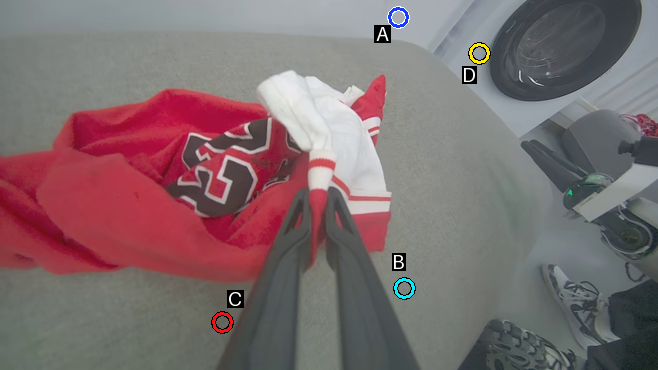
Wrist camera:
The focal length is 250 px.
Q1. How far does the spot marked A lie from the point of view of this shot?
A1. 74.0 cm

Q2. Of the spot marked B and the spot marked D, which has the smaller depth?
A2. the spot marked B

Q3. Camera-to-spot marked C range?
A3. 16.7 cm

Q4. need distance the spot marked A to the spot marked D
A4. 48.4 cm

